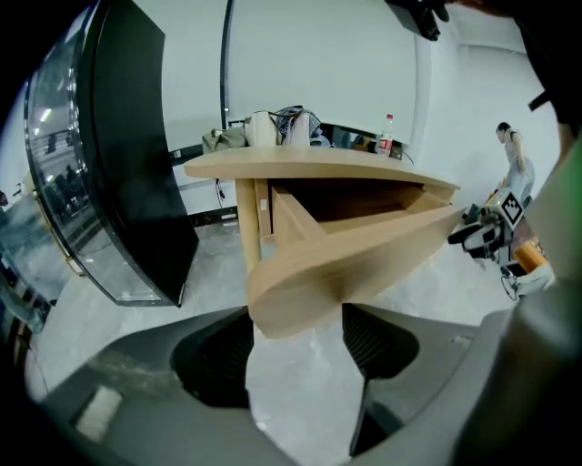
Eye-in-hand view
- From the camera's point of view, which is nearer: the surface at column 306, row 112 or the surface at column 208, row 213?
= surface at column 306, row 112
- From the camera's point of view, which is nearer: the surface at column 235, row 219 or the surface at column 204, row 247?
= surface at column 204, row 247
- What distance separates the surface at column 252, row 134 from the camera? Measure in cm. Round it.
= 64
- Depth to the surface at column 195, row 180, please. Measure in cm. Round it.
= 65
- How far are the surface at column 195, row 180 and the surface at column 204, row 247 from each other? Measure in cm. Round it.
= 39
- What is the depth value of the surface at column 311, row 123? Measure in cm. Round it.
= 59
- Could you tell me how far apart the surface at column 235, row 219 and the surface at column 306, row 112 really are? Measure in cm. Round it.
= 79
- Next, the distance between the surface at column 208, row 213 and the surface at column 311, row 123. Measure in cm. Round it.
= 82
